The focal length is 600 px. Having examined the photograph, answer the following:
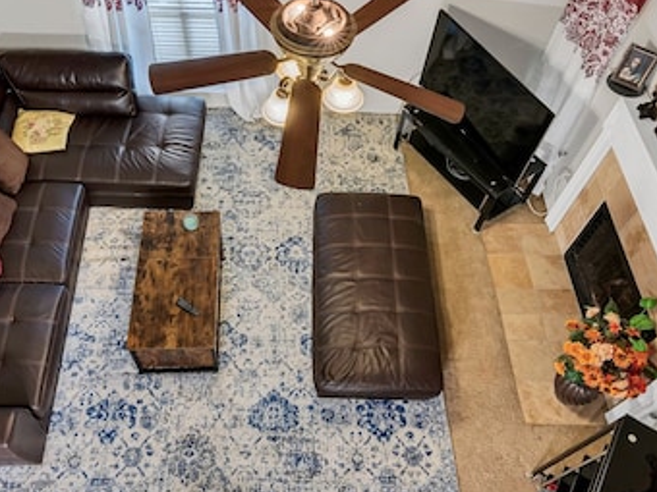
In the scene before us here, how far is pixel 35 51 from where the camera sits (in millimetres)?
4333

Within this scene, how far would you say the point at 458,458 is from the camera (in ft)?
11.9

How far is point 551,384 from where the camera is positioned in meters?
3.95

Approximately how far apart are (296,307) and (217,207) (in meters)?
1.04

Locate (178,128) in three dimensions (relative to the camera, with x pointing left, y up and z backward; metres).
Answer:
(1.14, 0.89, -4.45)

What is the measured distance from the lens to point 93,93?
437 centimetres

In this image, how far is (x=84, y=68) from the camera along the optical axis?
14.0 ft

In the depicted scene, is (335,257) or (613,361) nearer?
(613,361)

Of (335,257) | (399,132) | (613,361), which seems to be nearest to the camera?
(613,361)

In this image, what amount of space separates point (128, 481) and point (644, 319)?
300 cm

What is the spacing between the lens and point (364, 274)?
3.89 metres

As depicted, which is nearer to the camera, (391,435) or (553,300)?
(391,435)

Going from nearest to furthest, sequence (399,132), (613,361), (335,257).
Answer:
(613,361) → (335,257) → (399,132)

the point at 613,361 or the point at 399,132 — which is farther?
the point at 399,132

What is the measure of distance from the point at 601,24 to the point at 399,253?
196 cm

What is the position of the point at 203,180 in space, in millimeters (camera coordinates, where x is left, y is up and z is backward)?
(991, 520, -4669)

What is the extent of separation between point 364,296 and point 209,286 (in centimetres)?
97

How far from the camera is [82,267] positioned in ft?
13.6

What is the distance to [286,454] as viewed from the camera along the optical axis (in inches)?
140

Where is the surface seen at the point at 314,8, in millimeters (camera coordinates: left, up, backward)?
(45, 690, -1720)

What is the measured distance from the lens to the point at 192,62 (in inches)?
70.2

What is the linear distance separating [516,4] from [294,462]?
3490 mm

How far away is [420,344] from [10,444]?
2.30m
